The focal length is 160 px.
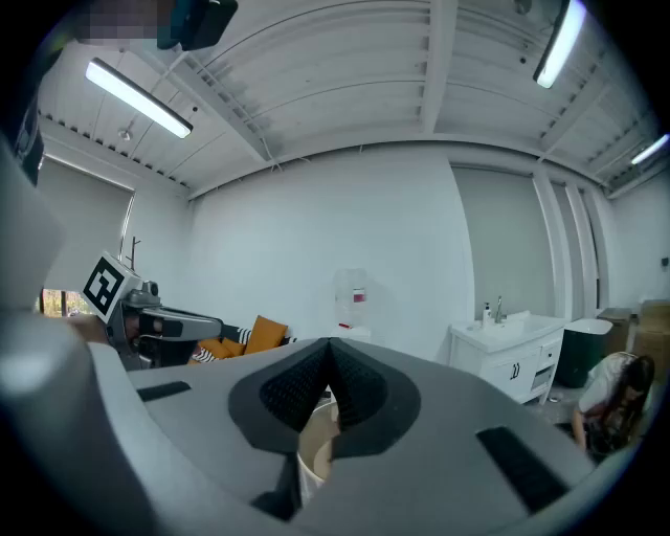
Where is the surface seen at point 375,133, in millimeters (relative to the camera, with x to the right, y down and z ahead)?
(437, -1413, 1397)

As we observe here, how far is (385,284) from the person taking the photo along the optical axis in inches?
53.03

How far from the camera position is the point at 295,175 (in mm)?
1740

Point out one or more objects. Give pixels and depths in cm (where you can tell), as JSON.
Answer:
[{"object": "water dispenser", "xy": [354, 305]}, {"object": "walls", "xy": [313, 208], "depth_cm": 161.1}, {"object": "white sink cabinet", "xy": [508, 360]}]

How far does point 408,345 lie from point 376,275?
0.696m

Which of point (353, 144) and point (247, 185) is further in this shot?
point (247, 185)

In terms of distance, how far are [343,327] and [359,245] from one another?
28.89 inches

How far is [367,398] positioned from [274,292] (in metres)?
1.679

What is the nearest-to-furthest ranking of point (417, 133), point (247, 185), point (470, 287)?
point (470, 287), point (417, 133), point (247, 185)

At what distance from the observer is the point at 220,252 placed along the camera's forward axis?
1.889 m

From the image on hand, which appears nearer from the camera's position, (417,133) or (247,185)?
(417,133)

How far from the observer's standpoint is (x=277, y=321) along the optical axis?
5.048ft

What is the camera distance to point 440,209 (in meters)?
1.300

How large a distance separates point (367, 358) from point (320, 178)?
1877 millimetres

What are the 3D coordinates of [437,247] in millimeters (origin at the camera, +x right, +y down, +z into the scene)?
(918, -146, 1273)

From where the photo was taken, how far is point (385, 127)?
136.9cm

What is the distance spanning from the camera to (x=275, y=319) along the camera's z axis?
1547mm

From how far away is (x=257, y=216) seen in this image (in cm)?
179.8
